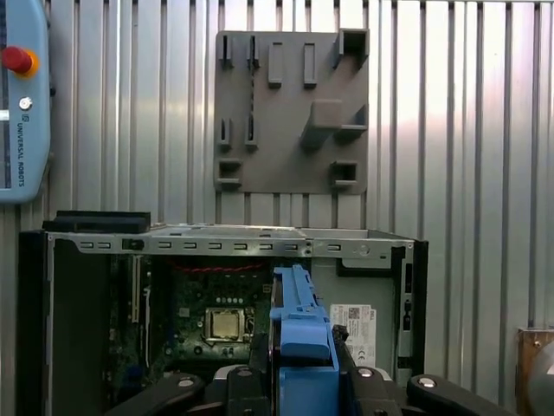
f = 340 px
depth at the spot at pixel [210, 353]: 0.453m.
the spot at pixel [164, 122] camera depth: 0.466m.
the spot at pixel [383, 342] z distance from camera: 0.314m.
